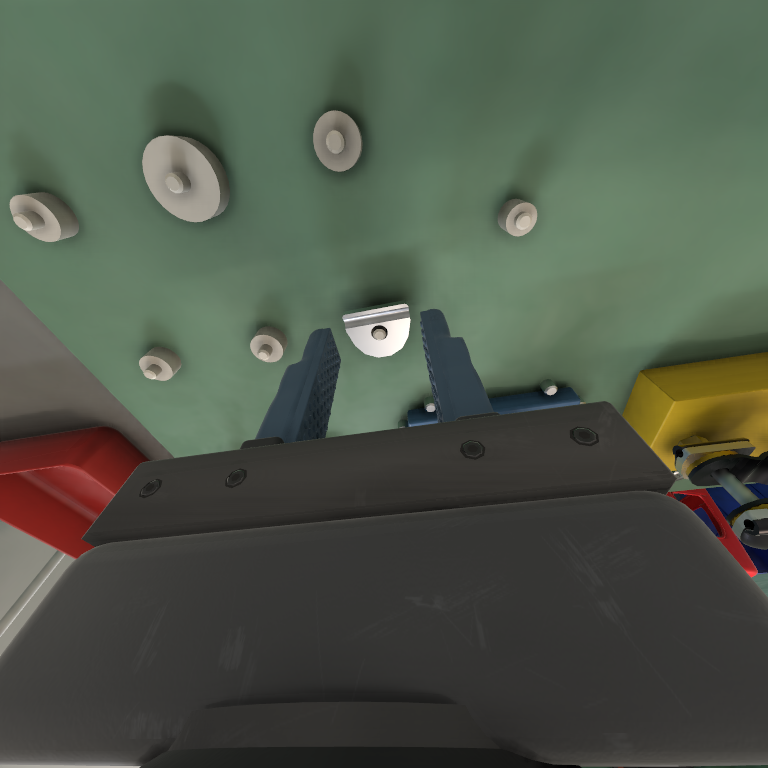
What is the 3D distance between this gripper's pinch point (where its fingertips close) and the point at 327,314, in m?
0.037

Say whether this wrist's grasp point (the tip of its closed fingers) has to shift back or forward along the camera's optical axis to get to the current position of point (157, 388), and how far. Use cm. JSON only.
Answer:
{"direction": "forward", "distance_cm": 5.0}

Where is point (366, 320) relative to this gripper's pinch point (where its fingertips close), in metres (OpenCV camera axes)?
(-0.006, -0.010, 0.006)

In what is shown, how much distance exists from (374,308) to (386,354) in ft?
0.090

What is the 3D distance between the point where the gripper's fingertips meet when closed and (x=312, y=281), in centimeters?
4.6

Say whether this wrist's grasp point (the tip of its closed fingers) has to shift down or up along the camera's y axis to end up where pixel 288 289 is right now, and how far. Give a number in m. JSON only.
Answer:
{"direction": "up", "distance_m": 0.026}

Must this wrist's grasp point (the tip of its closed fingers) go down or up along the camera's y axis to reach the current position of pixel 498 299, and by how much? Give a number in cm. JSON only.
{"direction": "up", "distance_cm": 2.2}

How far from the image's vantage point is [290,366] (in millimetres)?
124

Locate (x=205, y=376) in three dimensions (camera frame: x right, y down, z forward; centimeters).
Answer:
(-11.5, -0.5, 19.4)

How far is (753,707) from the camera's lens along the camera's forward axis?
30 mm

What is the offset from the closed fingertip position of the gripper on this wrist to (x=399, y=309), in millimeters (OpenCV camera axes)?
(11, -14, 2)

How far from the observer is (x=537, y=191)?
0.434 ft

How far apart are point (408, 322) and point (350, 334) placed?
31mm

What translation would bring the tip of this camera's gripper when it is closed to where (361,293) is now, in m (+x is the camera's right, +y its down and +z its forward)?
(-0.009, -0.025, 0.010)

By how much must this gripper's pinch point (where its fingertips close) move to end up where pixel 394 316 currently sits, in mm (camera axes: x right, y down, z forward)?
(8, -11, 4)

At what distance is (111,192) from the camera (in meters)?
0.132

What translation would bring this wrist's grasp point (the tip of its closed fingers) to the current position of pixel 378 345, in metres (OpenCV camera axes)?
(0.000, 0.003, 0.013)

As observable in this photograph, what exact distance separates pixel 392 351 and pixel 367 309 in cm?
2.7

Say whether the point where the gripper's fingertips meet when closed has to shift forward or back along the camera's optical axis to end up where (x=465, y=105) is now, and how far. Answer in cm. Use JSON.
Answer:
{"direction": "back", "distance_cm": 3.6}

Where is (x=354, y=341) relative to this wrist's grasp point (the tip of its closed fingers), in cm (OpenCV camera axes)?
(-1.3, 0.1, 1.1)
